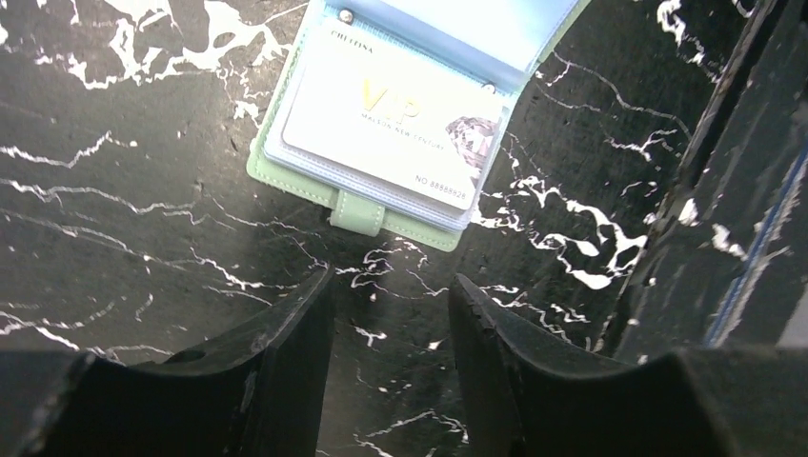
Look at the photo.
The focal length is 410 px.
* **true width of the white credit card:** 5.2 cm
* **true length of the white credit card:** 8.7 cm
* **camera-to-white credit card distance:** 17.0 cm
